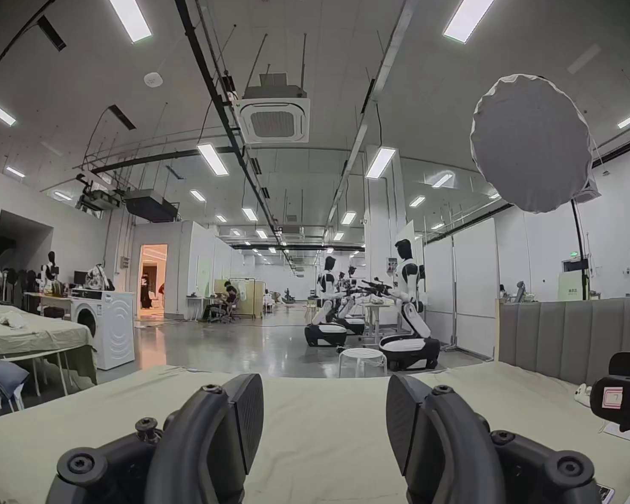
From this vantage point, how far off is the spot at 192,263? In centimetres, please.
Maybe 696.9 centimetres.

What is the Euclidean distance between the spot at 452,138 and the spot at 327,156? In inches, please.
150.3 inches

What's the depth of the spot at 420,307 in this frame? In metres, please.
Roughly 2.724 metres.

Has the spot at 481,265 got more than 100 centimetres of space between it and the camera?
yes

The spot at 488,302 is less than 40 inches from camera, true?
no

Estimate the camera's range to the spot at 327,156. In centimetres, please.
It's roughly 722.7 centimetres from the lens.

